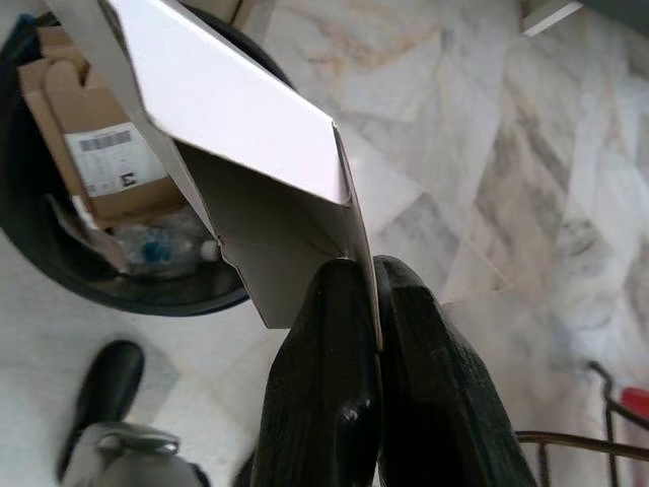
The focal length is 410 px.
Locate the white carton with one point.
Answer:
(243, 122)

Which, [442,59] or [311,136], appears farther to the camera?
[442,59]

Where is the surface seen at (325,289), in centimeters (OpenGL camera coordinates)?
(0.0, -0.8, -7.2)

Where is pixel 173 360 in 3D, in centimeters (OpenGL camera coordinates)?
(-23.0, -17.4, -61.7)

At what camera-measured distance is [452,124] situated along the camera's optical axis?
91.6 cm

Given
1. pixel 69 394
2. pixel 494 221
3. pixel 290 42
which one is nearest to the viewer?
pixel 69 394

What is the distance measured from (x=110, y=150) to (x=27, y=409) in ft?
1.202

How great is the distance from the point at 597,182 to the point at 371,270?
1.299 meters

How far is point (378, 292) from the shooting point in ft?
0.244

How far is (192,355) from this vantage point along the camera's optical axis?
2.060 ft

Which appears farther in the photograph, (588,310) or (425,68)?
(588,310)

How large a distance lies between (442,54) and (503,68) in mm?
184

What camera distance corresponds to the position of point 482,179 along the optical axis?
3.091 ft

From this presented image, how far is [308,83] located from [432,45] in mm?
317

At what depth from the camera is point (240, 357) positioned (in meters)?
0.660

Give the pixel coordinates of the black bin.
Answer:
(60,274)

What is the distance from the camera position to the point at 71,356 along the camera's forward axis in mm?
560

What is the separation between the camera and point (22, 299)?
0.542 meters

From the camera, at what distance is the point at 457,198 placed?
35.83 inches
